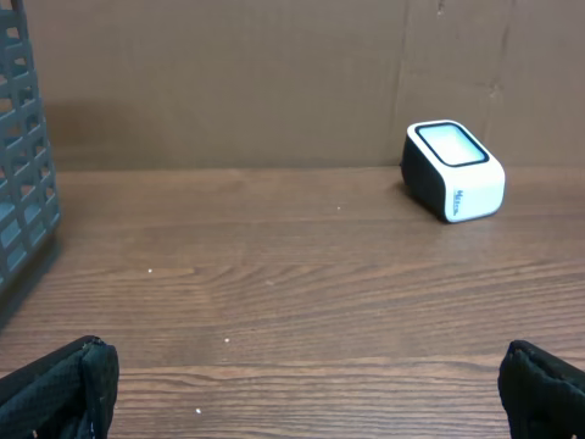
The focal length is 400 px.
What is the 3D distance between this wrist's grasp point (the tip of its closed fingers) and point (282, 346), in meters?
0.23

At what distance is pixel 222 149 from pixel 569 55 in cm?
52.2

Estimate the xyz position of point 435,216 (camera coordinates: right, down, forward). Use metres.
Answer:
(0.177, -0.004, 0.487)

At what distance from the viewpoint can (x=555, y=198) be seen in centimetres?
53.0

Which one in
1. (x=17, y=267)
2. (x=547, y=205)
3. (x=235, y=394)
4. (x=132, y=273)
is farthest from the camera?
(x=547, y=205)

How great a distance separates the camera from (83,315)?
1.133 feet

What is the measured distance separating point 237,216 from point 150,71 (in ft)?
0.84

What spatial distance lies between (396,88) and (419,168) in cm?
14.8

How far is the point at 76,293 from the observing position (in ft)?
1.22

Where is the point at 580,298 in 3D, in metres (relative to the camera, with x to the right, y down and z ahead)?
(0.266, 0.073, 0.356)

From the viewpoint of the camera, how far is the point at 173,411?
266mm

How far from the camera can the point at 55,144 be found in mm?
619

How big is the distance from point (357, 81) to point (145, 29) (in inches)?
11.84

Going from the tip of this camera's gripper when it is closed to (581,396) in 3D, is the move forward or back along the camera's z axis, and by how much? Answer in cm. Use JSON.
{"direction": "back", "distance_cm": 2.8}

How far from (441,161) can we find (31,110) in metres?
0.42

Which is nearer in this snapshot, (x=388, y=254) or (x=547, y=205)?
(x=388, y=254)

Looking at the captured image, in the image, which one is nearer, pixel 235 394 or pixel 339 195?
pixel 235 394

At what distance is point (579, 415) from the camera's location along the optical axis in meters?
0.07

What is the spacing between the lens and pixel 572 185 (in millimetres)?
560

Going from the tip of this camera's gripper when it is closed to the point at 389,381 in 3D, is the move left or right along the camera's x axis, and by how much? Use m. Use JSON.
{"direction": "right", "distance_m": 0.069}

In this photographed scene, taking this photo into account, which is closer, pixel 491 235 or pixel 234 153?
pixel 491 235

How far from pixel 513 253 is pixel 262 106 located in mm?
387

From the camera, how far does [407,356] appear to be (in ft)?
0.99

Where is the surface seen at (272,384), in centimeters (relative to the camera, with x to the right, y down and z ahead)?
(-1.4, 11.8, 28.3)

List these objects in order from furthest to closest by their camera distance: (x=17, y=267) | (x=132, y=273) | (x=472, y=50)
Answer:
1. (x=472, y=50)
2. (x=132, y=273)
3. (x=17, y=267)

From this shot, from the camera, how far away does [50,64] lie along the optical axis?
0.56 metres

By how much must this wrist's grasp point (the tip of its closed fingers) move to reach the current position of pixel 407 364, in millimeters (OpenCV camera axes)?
(86, 76, 202)
